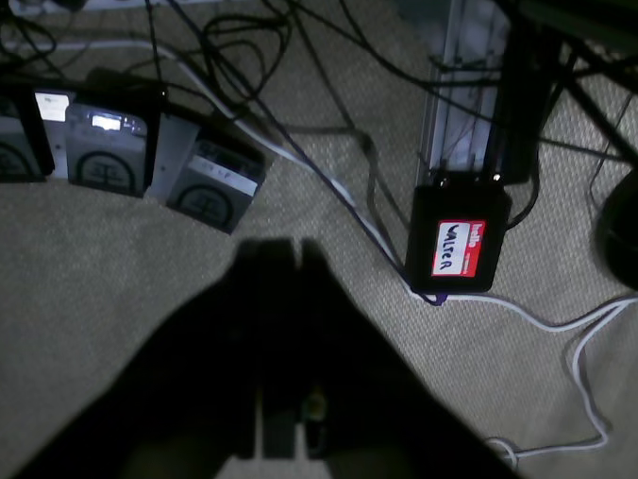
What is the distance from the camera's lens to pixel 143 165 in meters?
0.548

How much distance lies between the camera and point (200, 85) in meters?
0.552

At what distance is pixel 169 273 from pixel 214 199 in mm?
127

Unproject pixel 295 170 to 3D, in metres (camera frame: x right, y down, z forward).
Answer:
(-0.029, -0.081, 0.619)

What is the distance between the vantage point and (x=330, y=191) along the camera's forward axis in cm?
63.3

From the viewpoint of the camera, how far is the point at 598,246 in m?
0.690

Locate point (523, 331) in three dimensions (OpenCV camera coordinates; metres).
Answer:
(0.291, 0.133, 0.759)

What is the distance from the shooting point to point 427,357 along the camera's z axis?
78.7 cm

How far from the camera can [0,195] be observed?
587mm

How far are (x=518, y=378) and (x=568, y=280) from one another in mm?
184

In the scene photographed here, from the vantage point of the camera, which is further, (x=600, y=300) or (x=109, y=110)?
(x=600, y=300)

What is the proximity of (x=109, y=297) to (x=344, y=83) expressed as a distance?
1.317 ft

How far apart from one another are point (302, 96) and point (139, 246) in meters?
0.267

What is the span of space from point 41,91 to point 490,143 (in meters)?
0.453

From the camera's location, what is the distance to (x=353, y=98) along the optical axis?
0.570 m

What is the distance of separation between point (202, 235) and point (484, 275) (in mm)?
327

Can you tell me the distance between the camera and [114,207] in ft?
1.954

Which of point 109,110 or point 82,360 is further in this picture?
point 82,360

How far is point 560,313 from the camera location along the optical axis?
0.748 metres

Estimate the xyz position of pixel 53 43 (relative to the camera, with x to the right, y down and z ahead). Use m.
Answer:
(-0.269, -0.198, 0.510)
